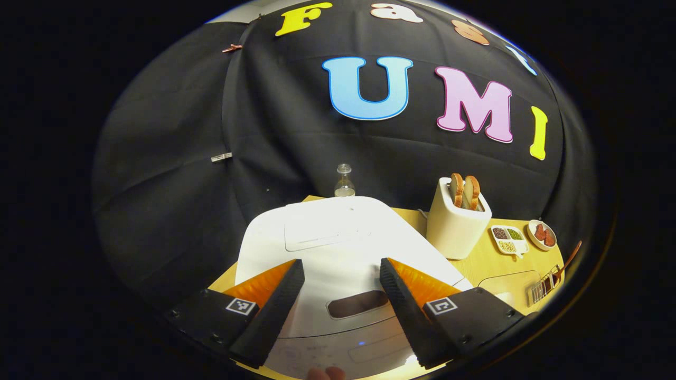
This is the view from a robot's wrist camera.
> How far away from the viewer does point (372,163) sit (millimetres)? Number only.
585
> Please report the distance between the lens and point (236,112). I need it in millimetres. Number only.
595
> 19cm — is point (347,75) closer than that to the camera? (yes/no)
No.
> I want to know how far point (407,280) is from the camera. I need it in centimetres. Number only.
10.3
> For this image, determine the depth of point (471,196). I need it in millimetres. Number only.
287
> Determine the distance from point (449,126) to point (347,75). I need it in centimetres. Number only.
40.0
